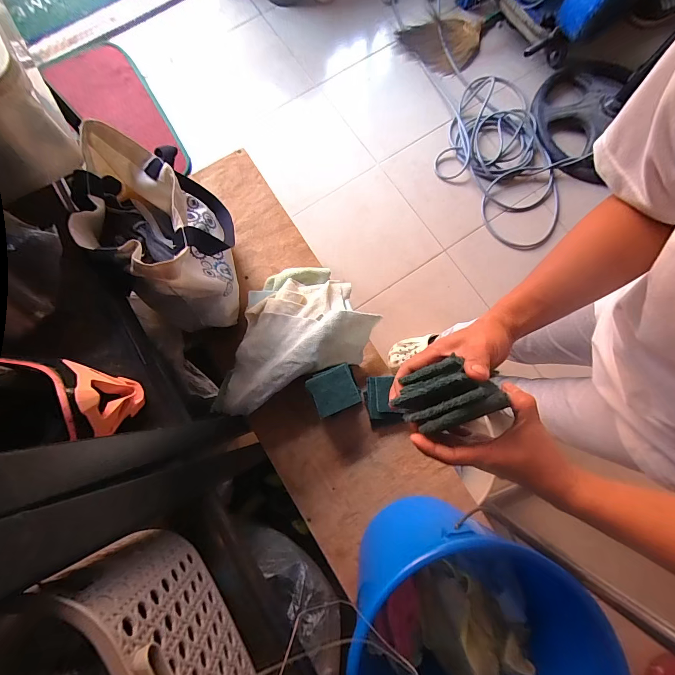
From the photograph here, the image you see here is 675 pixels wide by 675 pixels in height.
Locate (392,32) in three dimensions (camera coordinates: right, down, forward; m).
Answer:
(0.219, -1.217, 1.371)

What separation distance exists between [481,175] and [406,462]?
42.06 inches

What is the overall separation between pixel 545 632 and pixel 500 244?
1.067 meters

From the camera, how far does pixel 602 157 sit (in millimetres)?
329

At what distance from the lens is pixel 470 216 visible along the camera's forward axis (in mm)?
1217

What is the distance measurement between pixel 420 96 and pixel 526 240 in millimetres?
715

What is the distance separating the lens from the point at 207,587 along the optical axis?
0.338 metres

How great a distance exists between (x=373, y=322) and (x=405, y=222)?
2.202ft

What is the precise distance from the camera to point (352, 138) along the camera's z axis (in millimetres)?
1379

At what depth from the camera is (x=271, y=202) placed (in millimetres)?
787

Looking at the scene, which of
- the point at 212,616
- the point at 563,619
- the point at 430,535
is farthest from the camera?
the point at 430,535

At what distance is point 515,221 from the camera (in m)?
1.218

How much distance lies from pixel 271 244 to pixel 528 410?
0.628 meters

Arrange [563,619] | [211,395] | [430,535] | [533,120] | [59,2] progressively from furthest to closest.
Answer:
[59,2]
[533,120]
[211,395]
[430,535]
[563,619]

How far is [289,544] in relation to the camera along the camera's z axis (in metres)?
0.665

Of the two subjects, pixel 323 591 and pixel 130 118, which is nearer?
pixel 323 591

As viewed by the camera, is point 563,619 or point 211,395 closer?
point 563,619

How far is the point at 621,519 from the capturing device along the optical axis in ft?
0.931

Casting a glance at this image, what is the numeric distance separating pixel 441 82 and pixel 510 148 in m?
0.386

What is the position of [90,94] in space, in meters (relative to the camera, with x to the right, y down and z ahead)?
(-0.986, -0.970, 1.373)

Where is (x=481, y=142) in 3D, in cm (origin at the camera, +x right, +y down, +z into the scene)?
(53.2, -71.7, 126.6)

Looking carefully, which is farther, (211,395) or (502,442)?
(211,395)

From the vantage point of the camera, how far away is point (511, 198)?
1.232 metres
